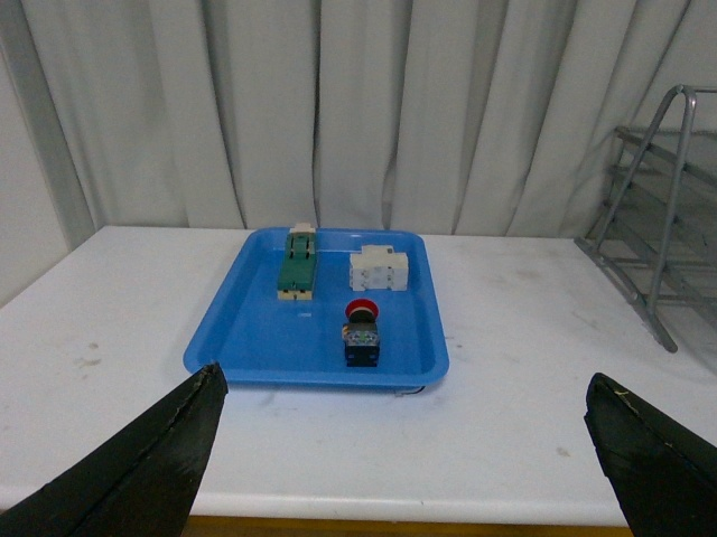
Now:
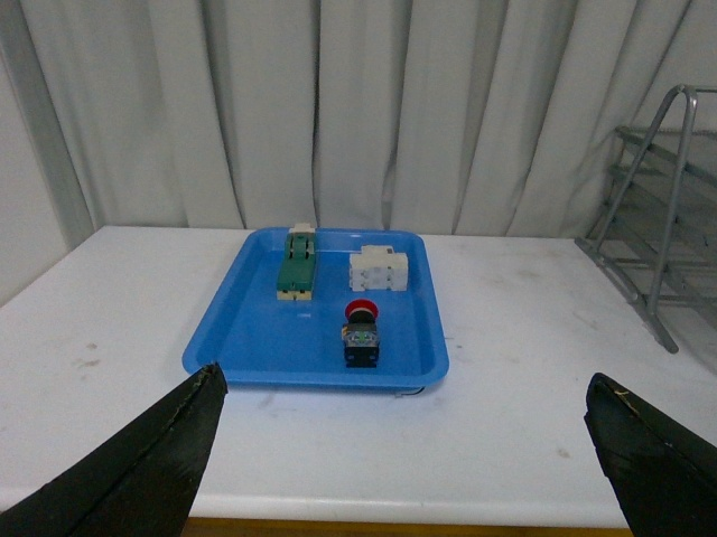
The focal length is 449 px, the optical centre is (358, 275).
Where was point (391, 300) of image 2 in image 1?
[391, 300]
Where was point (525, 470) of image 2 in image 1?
[526, 469]
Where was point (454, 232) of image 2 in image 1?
[454, 232]
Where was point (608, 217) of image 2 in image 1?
[608, 217]
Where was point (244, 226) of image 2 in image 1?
[245, 226]
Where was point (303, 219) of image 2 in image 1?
[303, 219]
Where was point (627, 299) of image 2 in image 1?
[627, 298]
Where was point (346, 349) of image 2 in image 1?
[347, 348]
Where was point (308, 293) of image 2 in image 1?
[309, 293]
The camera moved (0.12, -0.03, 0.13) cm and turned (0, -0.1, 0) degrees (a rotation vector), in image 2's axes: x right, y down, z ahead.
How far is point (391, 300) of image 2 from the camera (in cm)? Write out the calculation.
Same point in image 1: (391, 300)
Lens distortion: small
Corrected for the turn = (391, 300) rotated by (0, 0.1, 0) degrees = (392, 300)
Parallax in x = 392 − 391 = 1 px, too small to triangulate
Depth by eye ≈ 57.9 cm
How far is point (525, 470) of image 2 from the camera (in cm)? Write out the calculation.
Same point in image 1: (526, 469)
Lens distortion: small
Corrected for the turn = (526, 469) rotated by (0, 0.1, 0) degrees = (527, 469)
Parallax in x = 527 − 525 = 2 px, too small to triangulate
Depth by eye ≈ 37.1 cm
